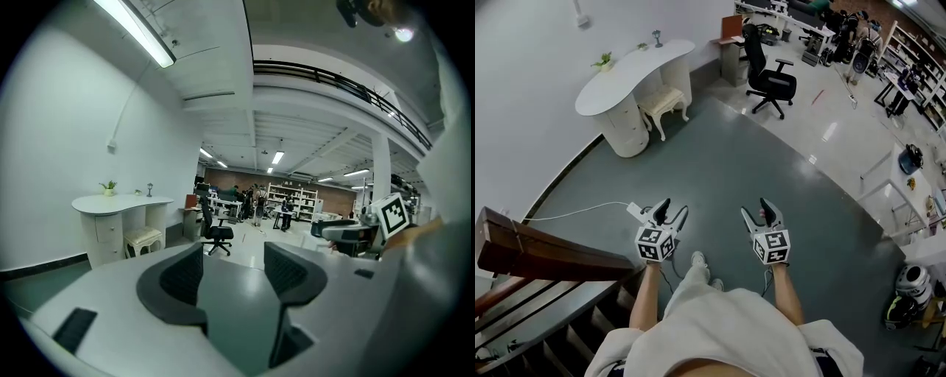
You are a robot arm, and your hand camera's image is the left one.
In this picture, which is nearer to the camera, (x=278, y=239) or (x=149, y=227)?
(x=149, y=227)

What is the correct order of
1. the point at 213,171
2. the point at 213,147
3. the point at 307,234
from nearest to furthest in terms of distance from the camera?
the point at 307,234 → the point at 213,147 → the point at 213,171

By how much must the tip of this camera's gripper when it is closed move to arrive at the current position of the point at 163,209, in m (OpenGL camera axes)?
(-0.980, -0.219, -1.215)

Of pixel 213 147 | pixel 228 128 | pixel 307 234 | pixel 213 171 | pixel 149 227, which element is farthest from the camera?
pixel 213 171

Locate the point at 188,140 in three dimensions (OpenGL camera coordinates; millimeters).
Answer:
(-1059, 1077, -2213)

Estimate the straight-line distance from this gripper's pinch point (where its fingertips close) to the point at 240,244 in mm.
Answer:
2901

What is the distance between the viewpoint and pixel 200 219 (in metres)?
2.491

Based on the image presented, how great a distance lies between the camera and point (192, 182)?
2.710 m

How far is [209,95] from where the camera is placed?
164.9 cm

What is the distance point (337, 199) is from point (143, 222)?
786.9 cm

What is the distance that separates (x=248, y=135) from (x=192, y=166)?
1.832 meters

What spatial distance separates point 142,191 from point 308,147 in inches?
166.70

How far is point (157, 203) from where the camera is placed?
1.151m

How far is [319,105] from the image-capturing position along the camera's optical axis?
3.833 ft

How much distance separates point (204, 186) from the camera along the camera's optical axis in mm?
4876

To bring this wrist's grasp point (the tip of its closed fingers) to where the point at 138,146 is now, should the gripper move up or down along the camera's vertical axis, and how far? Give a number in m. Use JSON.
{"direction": "up", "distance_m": 0.650}

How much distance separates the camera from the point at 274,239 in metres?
3.236

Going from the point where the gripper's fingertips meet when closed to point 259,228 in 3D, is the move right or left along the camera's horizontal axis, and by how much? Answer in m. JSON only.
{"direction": "right", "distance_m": 0.896}

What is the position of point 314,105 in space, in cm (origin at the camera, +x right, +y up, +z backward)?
(113.6, 121.6, -118.5)

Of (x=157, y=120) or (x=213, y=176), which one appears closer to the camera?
(x=157, y=120)

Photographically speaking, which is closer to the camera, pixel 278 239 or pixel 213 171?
pixel 278 239

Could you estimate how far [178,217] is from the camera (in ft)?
7.653

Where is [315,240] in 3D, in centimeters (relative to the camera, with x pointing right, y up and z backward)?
(128.1, -82.4, -146.8)

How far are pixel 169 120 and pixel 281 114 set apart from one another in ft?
6.938

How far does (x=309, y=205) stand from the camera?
5.321 metres

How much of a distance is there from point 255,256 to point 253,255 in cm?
3.7

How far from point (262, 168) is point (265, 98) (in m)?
3.996
